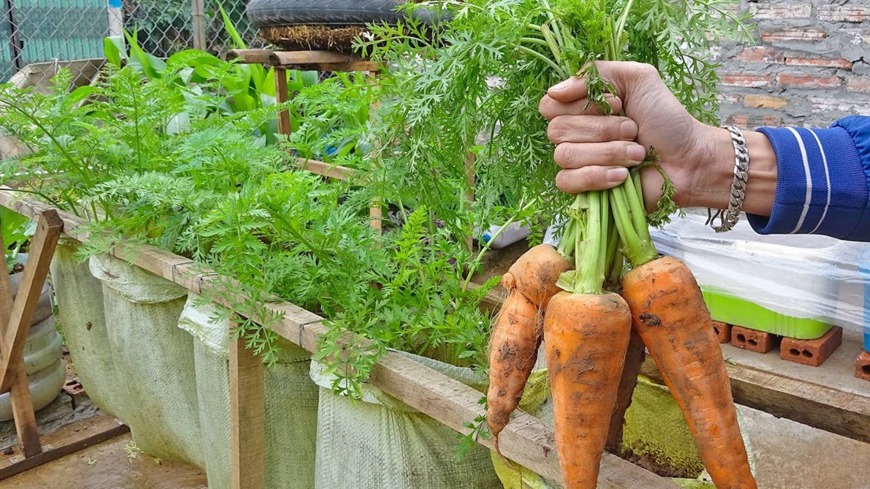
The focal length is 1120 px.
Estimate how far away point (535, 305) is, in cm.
84.4
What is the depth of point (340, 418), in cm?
99.9
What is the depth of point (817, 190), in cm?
83.0
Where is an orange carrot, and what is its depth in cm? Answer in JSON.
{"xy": [519, 330], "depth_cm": 84.0}
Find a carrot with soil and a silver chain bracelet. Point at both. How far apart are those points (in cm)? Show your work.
Carrot with soil: pixel (586, 345), depth ~ 78.3 cm
Silver chain bracelet: pixel (735, 184), depth ~ 84.2 cm
Difference in the image plane ~ 16.8 cm
Depth difference = 84.2 - 78.3 = 5.9 cm
Distance = sqrt(difference in the image plane**2 + depth difference**2) = sqrt(16.8**2 + 5.9**2) = 17.8 cm
